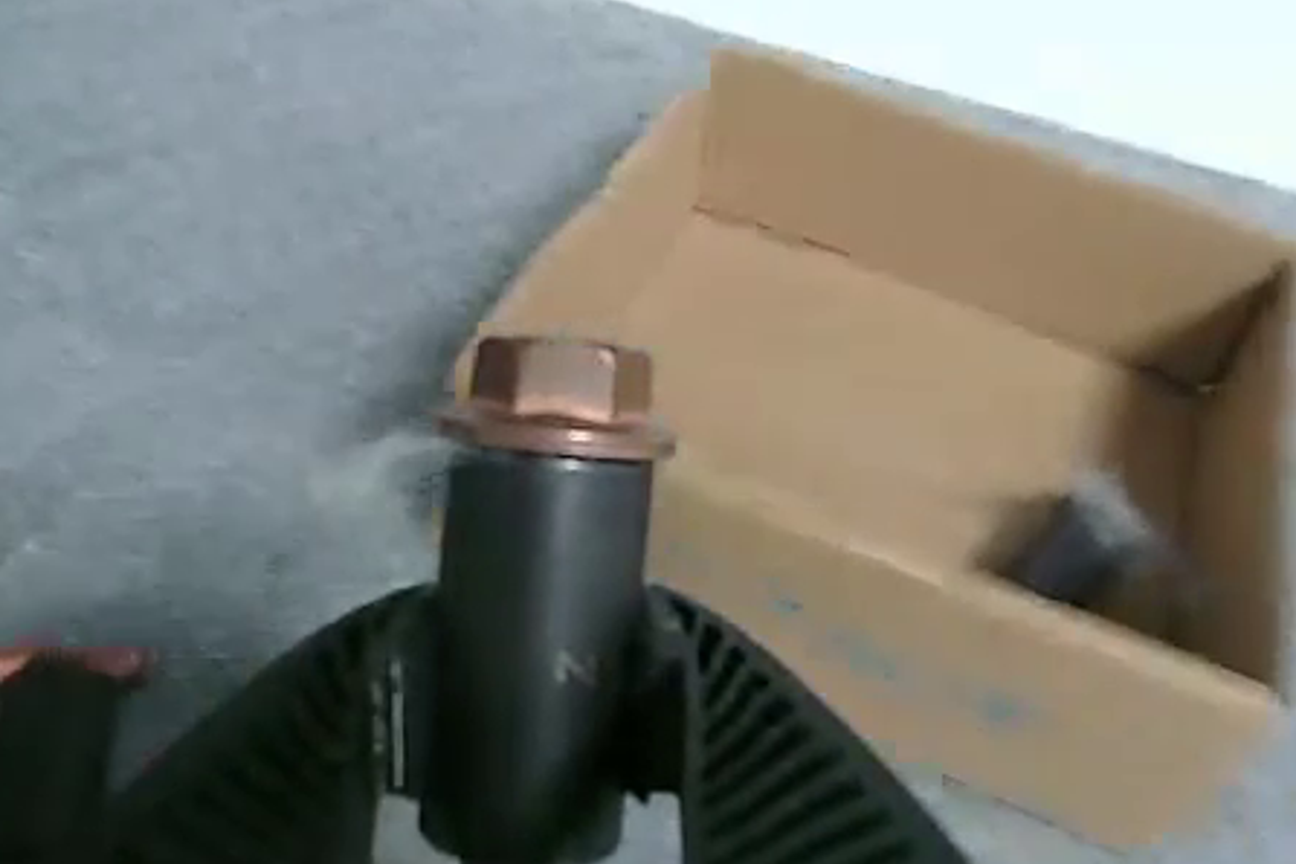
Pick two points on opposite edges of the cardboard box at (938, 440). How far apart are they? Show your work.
Physical size ≈ 15.3 cm
Endpoints: (522, 275), (1285, 577)
Size in the image = √((1285 - 522)² + (577 - 275)²) = 821 px
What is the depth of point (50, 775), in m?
0.213
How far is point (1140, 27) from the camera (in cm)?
42.8
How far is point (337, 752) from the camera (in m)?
0.098
